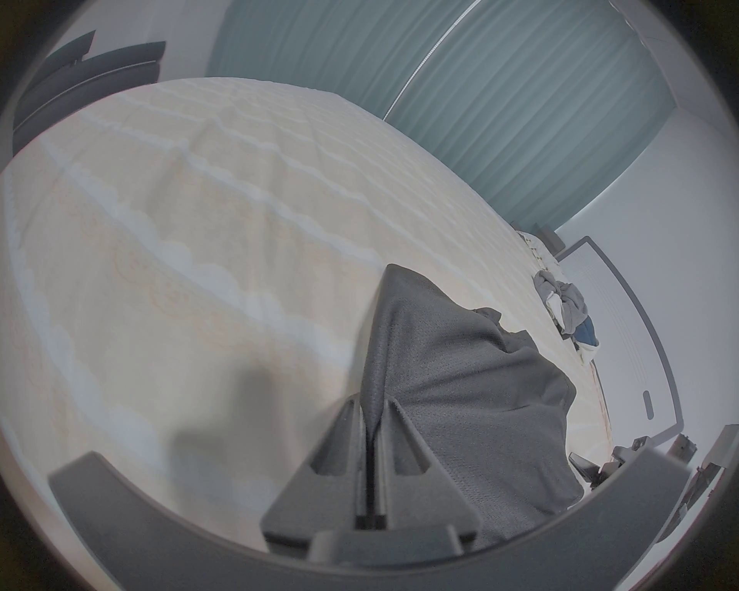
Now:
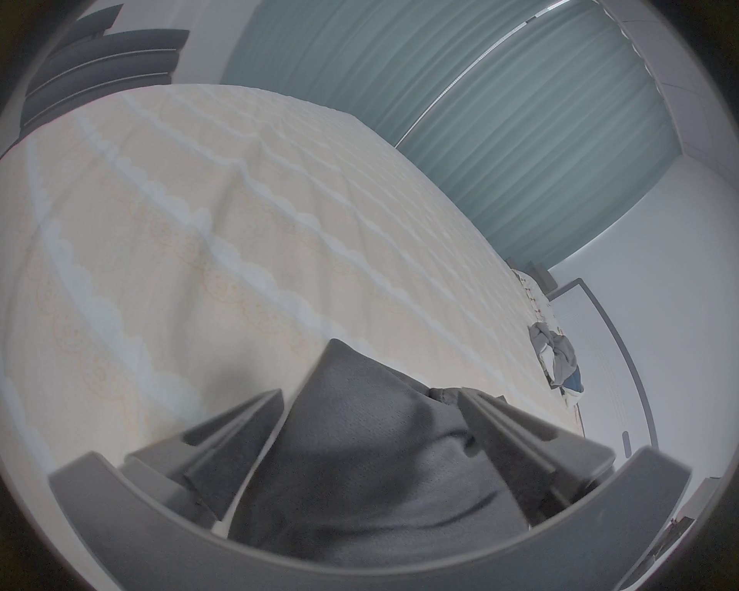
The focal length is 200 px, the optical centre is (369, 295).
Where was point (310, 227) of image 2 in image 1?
[271, 151]
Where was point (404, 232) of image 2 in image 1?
[372, 166]
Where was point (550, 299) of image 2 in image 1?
[558, 259]
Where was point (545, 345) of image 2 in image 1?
[551, 293]
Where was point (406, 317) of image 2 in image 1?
[362, 213]
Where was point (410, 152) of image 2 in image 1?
[399, 122]
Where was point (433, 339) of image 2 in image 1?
[395, 236]
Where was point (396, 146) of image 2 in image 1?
[384, 118]
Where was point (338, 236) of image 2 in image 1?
[297, 157]
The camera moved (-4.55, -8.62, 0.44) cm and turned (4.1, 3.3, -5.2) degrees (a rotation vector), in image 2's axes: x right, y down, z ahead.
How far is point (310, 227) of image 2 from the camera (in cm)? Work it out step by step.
Match in image 1: (271, 151)
Lens distortion: too large to triangulate
Depth by eye ~ 16.5 cm
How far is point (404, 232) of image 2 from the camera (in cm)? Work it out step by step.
Match in image 1: (372, 166)
Lens distortion: too large to triangulate
Depth by eye ~ 28.7 cm
